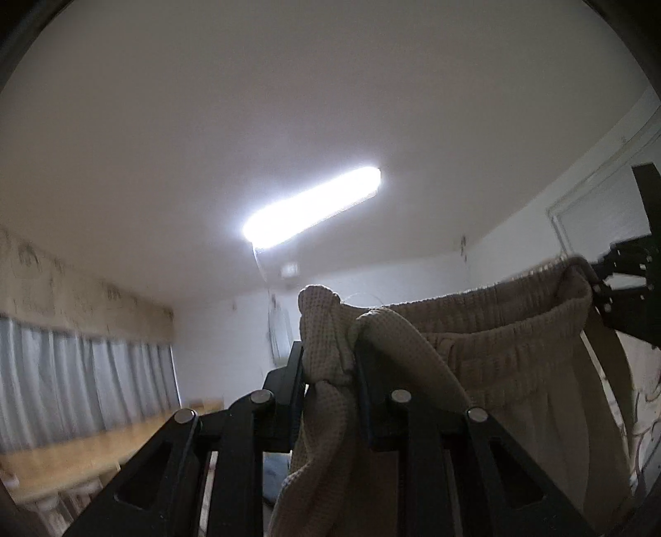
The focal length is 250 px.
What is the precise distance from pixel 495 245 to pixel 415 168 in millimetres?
1127

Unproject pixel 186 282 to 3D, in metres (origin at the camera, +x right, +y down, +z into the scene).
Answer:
(-0.716, -0.004, 1.148)

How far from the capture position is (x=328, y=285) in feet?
5.267

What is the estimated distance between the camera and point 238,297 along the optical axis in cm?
152.9

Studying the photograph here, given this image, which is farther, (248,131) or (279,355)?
(279,355)

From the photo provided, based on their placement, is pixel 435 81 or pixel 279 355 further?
pixel 279 355

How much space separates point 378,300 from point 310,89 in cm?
135.4

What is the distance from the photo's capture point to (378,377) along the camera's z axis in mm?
86

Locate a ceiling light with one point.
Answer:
(310,206)

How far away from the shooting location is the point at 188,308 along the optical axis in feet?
4.837

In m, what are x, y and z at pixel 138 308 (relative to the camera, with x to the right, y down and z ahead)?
(-1.014, 0.137, 1.075)

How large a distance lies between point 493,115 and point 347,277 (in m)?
1.266

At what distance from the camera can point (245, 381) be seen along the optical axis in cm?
139.7

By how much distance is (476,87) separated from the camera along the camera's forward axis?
41.2 cm

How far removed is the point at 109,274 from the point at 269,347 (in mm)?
992

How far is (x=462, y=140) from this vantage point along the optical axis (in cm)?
62.5

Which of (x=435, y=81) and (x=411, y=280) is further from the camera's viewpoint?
(x=411, y=280)

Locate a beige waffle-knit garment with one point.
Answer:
(507, 351)

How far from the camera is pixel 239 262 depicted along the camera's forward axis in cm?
110.9
